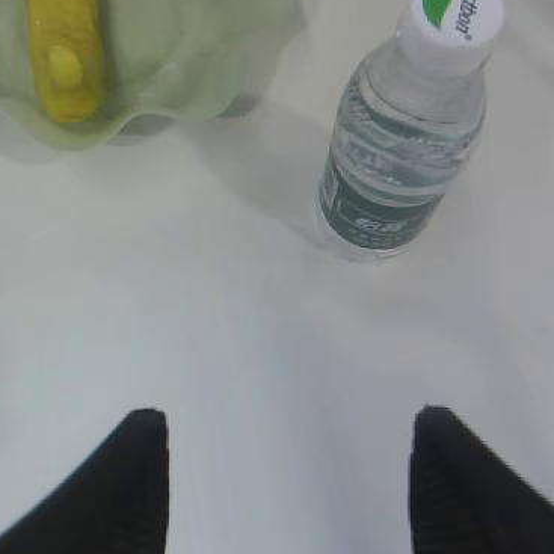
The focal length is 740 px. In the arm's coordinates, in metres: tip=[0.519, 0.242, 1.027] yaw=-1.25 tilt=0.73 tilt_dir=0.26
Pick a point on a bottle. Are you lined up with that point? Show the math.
Bottle: at (412, 103)
Spot straight below the gripper: (251, 518)
Offset right in the picture ≈ 0.052 m
Offset up in the picture ≈ 0.138 m
Picture right, in the arm's axes = (cos(yaw), sin(yaw)) = (cos(-1.25), sin(-1.25)) = (0.315, -0.949)
Picture up, in the arm's axes = (-sin(yaw), cos(yaw)) = (0.949, 0.315)
Move = offset right * picture right + offset up * picture up = 0.052 * (0.315, -0.949) + 0.138 * (0.949, 0.315) = (0.147, -0.006) m
Goal = tip + move = (0.519, 0.242) + (0.147, -0.006) = (0.666, 0.236) m
Length of the move = sqrt(0.147^2 + (-0.006)^2) = 0.147 m
Lined up (within 0.02 m)? 0.147 >= 0.02, so no
